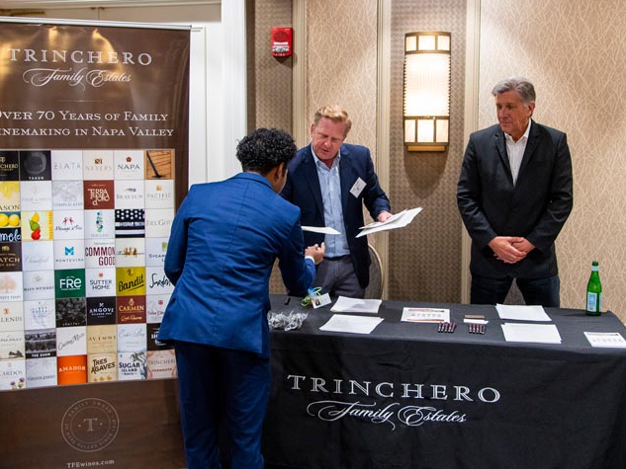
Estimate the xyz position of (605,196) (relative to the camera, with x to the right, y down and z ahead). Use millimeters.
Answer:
(1640, -212, 4226)

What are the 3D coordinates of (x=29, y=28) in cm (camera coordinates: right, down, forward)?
(-108, -79, 286)

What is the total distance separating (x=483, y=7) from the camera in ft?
13.8

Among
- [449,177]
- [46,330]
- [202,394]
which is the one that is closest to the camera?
[202,394]

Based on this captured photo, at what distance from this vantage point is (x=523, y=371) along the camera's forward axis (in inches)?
109

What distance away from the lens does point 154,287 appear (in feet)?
10.1

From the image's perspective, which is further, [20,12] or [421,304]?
[20,12]

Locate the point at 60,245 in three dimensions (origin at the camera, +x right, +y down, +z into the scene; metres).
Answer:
(-0.99, 0.04, 2.98)

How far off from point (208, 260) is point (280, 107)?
2263 millimetres

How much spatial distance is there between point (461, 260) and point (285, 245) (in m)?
2.11

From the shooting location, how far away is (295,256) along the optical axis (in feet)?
8.50

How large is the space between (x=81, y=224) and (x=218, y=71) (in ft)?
6.33

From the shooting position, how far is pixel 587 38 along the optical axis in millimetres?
4135

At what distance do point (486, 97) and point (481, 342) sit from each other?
6.30ft

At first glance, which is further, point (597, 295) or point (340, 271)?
point (340, 271)

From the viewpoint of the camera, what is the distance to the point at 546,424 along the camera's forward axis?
2.78 m

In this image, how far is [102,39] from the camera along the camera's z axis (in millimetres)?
2944

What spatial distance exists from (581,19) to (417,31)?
0.89m

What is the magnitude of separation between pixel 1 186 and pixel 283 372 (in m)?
1.30

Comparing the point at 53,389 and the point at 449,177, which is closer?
the point at 53,389

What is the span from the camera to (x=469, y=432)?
2847 mm

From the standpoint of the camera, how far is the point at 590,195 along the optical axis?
167 inches

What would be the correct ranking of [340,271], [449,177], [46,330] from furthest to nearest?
1. [449,177]
2. [340,271]
3. [46,330]
